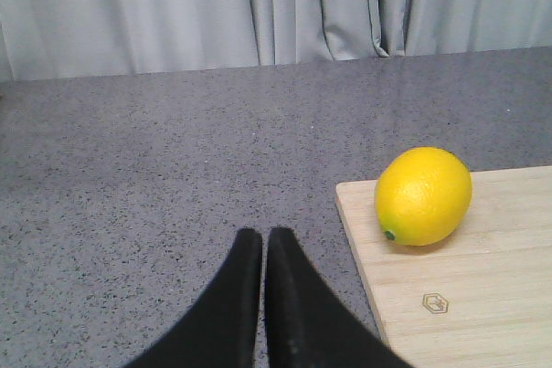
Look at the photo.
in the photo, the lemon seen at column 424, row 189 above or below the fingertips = above
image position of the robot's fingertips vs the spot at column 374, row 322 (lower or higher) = higher
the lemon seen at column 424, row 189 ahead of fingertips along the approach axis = 19.5 cm
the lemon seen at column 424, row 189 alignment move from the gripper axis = right by 11.9 cm, down by 8.2 cm
